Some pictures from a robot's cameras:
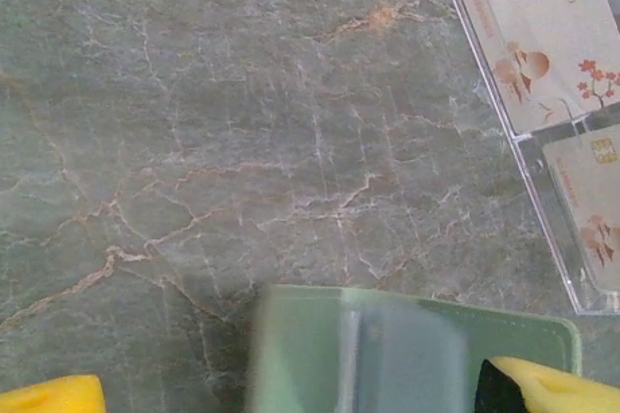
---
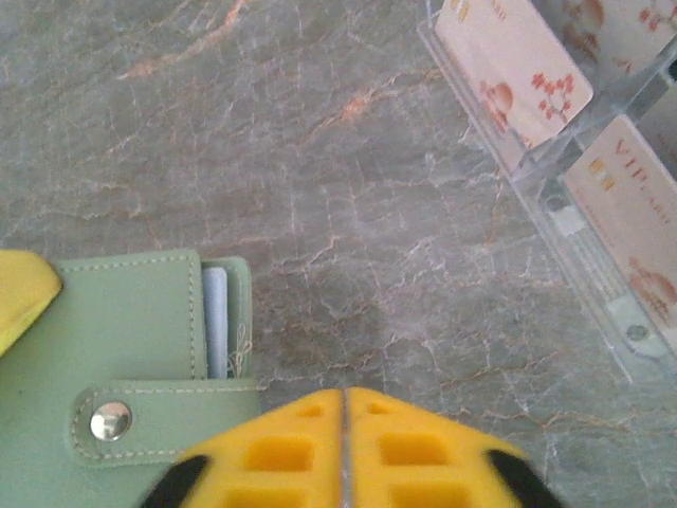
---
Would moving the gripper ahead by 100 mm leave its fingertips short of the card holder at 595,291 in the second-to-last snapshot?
Yes.
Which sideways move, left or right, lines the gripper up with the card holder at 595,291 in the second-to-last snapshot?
right
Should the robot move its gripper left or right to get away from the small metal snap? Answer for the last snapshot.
right
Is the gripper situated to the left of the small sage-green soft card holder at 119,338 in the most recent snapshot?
No.
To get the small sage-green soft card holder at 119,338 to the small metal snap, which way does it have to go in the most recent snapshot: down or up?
down
